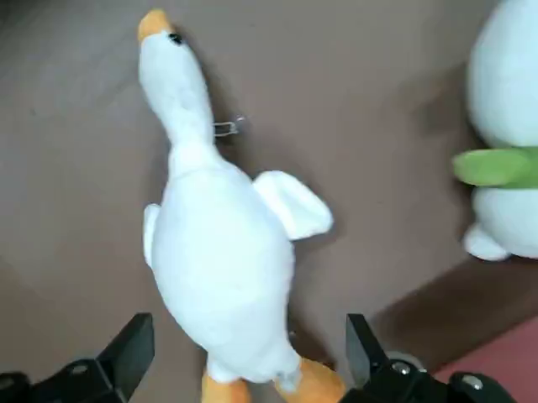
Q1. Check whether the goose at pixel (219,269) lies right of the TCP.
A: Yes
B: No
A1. B: No

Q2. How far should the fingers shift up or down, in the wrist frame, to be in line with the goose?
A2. up 0.3 centimetres

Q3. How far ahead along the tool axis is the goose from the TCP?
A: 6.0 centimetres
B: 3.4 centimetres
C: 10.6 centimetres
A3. A: 6.0 centimetres

